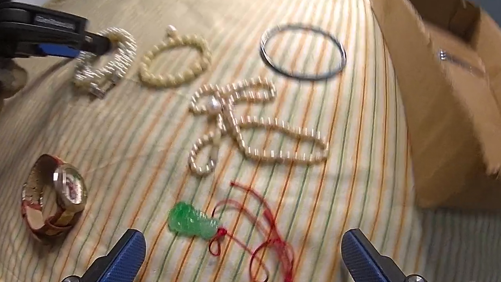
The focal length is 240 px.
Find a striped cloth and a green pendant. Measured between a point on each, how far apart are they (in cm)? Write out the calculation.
Striped cloth: pixel (154, 144), depth ~ 14.8 cm
Green pendant: pixel (192, 221), depth ~ 12.7 cm
Gap across the image ~ 5.2 cm
Depth gap = 14.8 - 12.7 = 2.1 cm
Total distance = sqrt(gap across the image**2 + depth gap**2) = sqrt(5.2**2 + 2.1**2) = 5.6 cm
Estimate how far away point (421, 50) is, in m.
0.106
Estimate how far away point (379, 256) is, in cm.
8.1
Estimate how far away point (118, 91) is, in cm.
17.1
